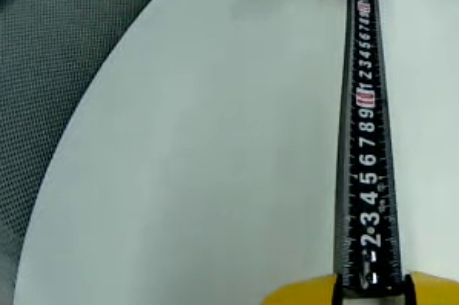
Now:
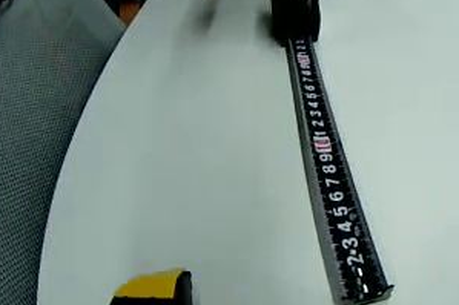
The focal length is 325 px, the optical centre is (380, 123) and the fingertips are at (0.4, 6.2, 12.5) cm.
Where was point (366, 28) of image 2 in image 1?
out of view
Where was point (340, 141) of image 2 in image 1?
[386, 98]
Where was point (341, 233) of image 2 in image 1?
[362, 205]
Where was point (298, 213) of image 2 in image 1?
[321, 171]
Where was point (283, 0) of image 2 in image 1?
out of view
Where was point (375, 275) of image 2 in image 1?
[390, 264]
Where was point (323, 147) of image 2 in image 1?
[365, 102]
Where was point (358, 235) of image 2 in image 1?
[382, 211]
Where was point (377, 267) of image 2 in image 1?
[395, 254]
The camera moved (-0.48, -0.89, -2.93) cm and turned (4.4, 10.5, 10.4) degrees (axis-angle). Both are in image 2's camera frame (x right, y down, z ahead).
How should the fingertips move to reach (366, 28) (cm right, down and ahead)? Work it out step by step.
In image 1: out of view, so can't triangulate
Estimated depth ≈ 32.3 cm
Right of the camera ≈ -1.4 cm
Down from the camera ≈ -9.8 cm
Offset = (right, down, depth) − fingertips = (-1.4, -9.8, 32.3) − (0.4, 6.2, 12.5) = (-1.8, -16.0, 19.8) cm
Would the fingertips close on that exact spot? no
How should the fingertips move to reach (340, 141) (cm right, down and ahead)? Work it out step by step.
In image 1: (386, 98)
Lens distortion: small
With the camera's turn undone = (386, 98) rotated by (-4.4, -10.5, -10.4) degrees = (324, 128)
Disparity in x = 324 − 340 = -16 px
Pixels from centre = 324 − 380 = -56 px
Depth = (focal length × move right − pixels from centre × move ahead) ÷ disparity = (325 × (-0.48) − (-56) × (-2.93)) ÷ (-16) = (-156 − 164.08) ÷ (-16) = -320.08 ÷ (-16) = 20.0 cm
Right of the camera = (x − centre x) × depth ÷ focal length = (340 − 380) × 20.0 ÷ 325 = -2.5 cm
Down from the camera = (y − centre y) × depth ÷ focal length = (141 − 123) × 20.0 ÷ 325 = 1.1 cm
Offset = (right, down, depth) − fingertips = (-2.5, 1.1, 20.0) − (0.4, 6.2, 12.5) = (-2.9, -5.1, 7.5) cm
Would the fingertips close on that exact spot? no
